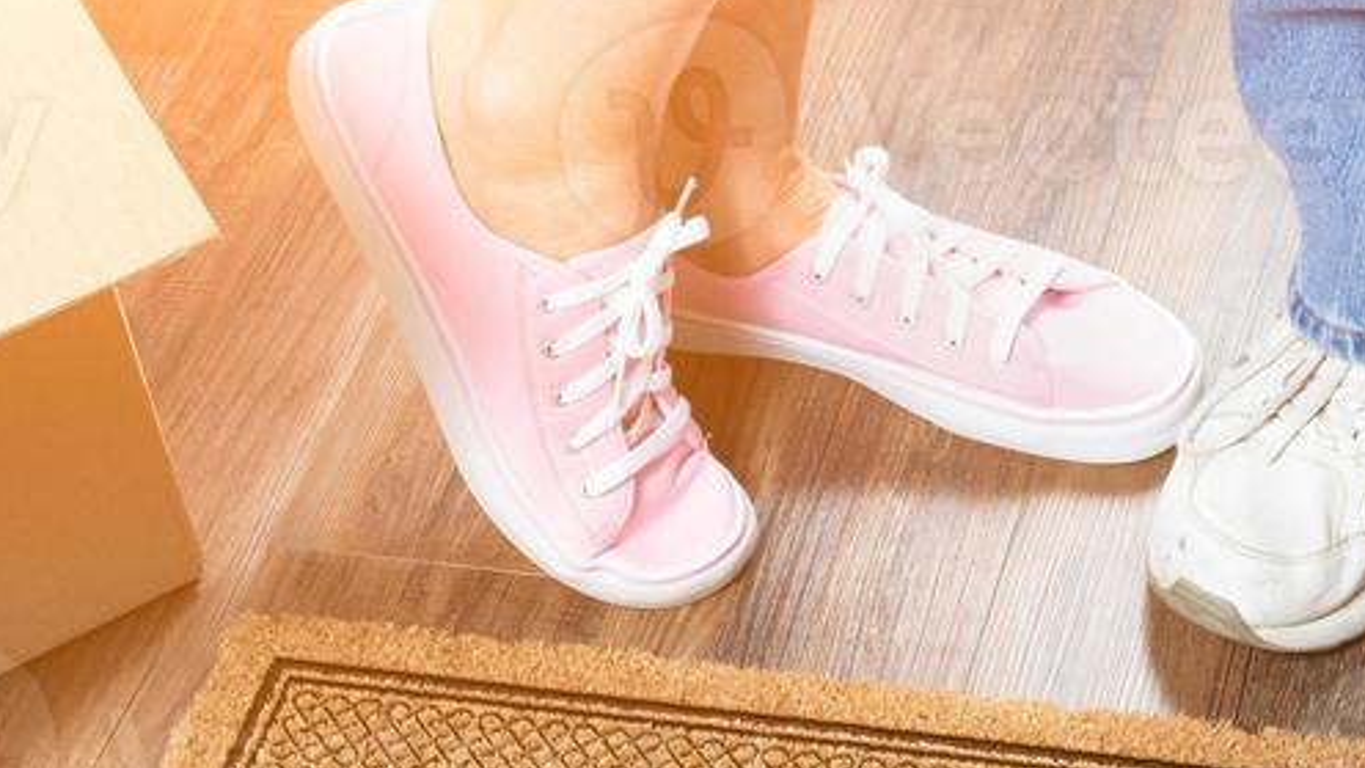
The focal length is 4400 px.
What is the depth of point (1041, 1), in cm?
172.4
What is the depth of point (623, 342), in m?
1.493
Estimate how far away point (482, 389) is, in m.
1.511
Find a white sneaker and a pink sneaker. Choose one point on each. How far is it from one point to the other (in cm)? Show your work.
White sneaker: pixel (1327, 491), depth ≈ 145.5 cm
Pink sneaker: pixel (518, 337), depth ≈ 150.2 cm
Gap across the image ≈ 27.7 cm
Depth gap = 150.2 − 145.5 = 4.7 cm
Distance = √(gap across the image² + depth gap²) = √(27.7² + 4.7²) = 28.1 cm
